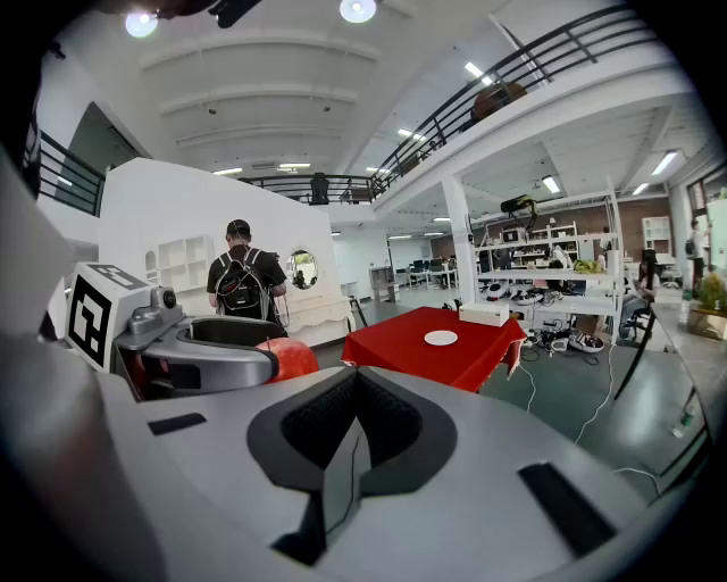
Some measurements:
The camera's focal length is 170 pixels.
Query: What's the camera's distance to the spot at pixel [372, 333]? In m, please. Tell me briefly.
Result: About 1.00 metres from the camera.
Query: Which is the far one, the spot at pixel [248, 168] or the plate at [442, 338]? Answer in a sentence.
Result: It's the spot at pixel [248, 168].
Query: Estimate the camera's range to the point at [292, 358]. In m, please. Answer in a sentence.
Result: The camera is 0.15 metres from the point at [292, 358].
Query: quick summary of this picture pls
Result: A fisheye view of a large white workshop with gripper hardware up front, a table with a red cloth, shelving on the right and a person wearing a backpack facing away.
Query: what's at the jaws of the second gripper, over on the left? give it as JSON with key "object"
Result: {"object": "reddish round object"}
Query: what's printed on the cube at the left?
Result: black-and-white square fiducial markers
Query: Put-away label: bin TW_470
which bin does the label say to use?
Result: The label says bin TW_470.
